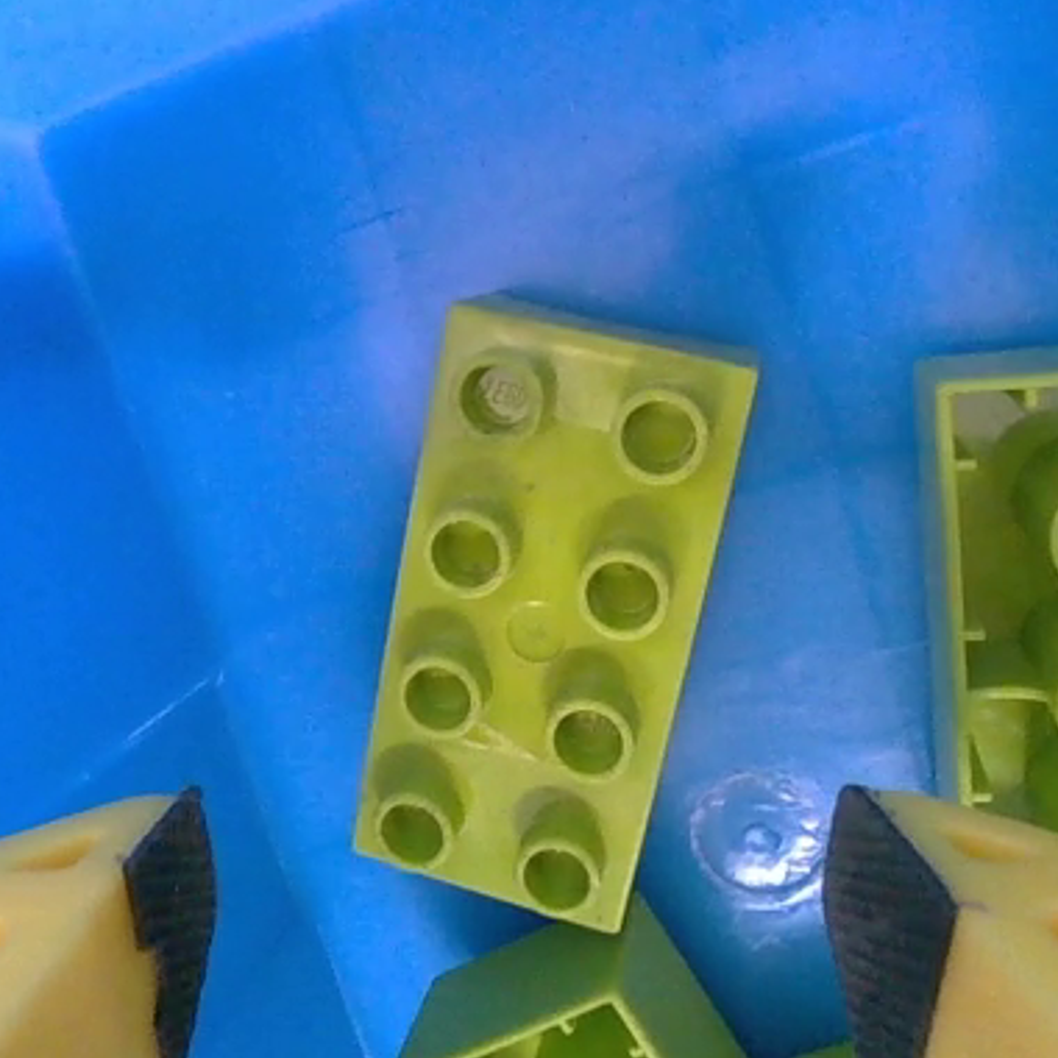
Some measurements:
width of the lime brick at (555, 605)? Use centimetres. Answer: Approximately 3.1 centimetres
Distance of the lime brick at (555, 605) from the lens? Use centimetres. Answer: Approximately 11.1 centimetres
